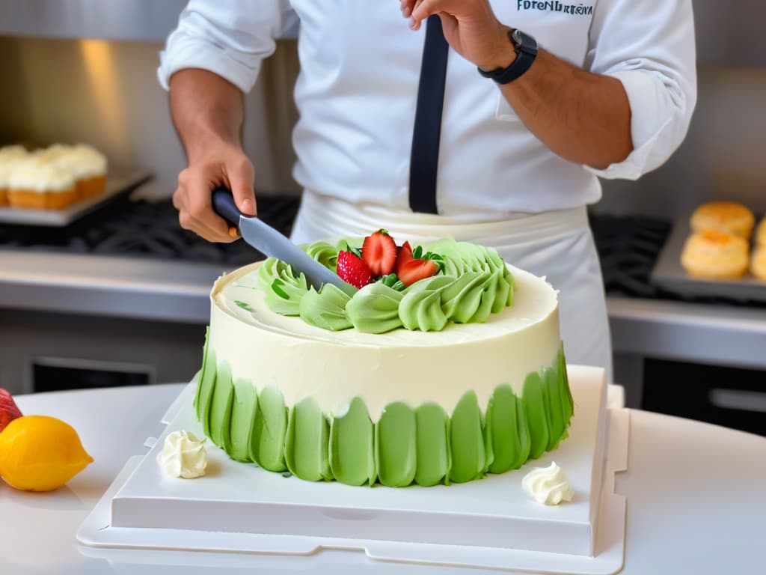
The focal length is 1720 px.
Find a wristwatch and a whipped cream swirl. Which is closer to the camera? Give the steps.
Wristwatch: at (520, 61), depth ≈ 153.7 cm
Whipped cream swirl: at (183, 455), depth ≈ 131.2 cm
Compare the depths: 131.2 < 153.7
Answer: whipped cream swirl
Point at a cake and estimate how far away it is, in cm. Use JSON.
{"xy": [384, 367], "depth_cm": 128.8}
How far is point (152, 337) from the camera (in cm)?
230.2
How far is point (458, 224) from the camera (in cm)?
175.3
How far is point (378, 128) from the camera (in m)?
1.750
